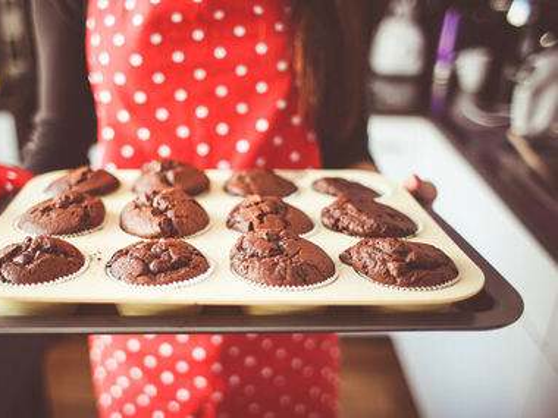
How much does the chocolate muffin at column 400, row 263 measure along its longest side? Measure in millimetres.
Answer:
84 mm
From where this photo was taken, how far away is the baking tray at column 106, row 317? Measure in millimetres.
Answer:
657 mm
